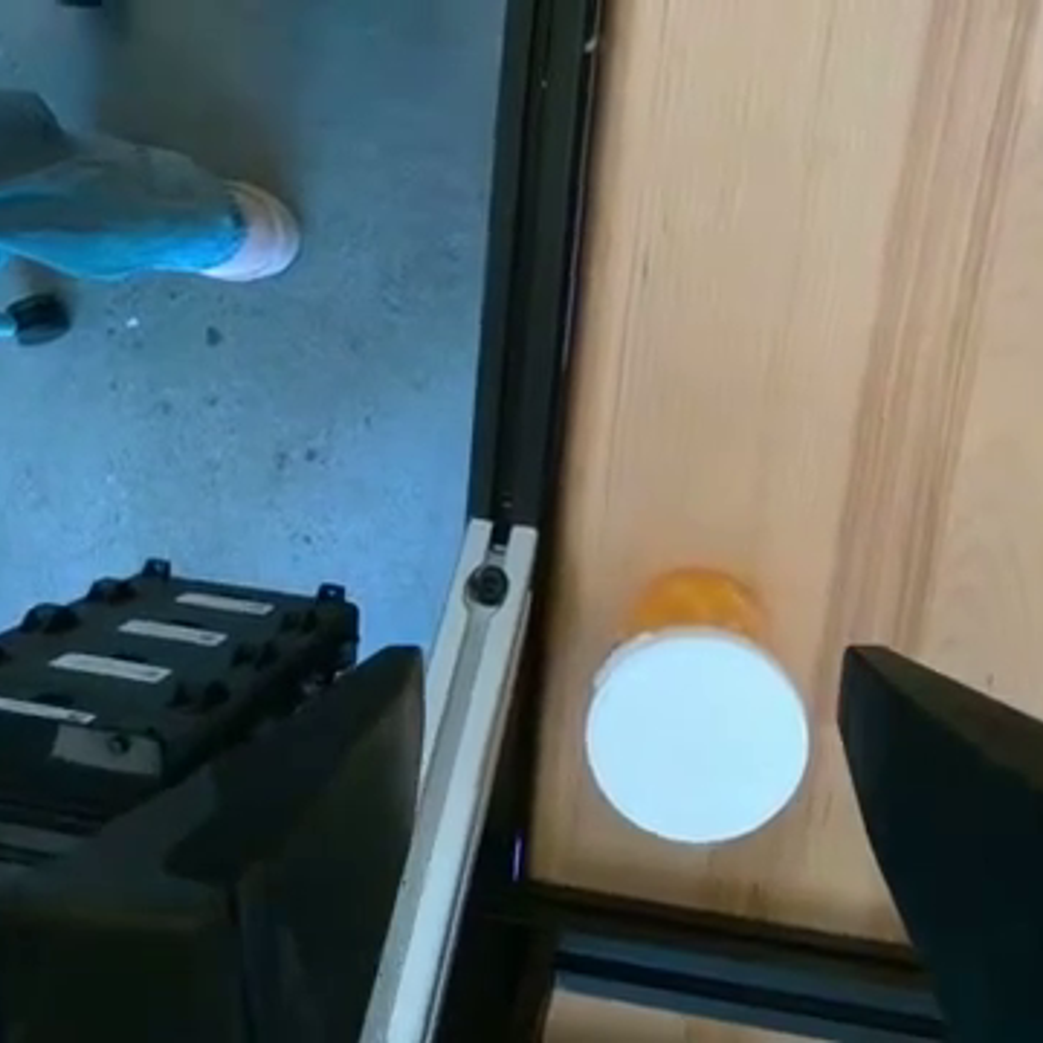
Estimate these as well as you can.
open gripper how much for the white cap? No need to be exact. 44 millimeters.
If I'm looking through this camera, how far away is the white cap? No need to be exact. 188 millimeters.
